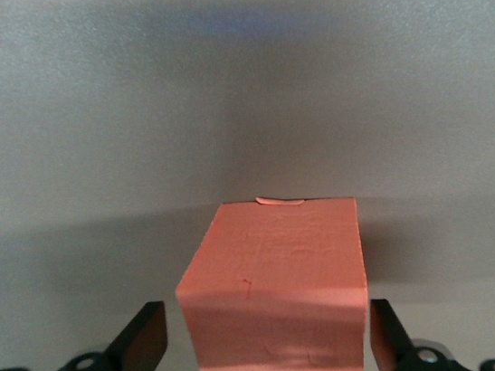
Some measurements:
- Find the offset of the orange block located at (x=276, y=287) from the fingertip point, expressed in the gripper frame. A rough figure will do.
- Right: 0 inches; up: 1 inch; back: 2 inches
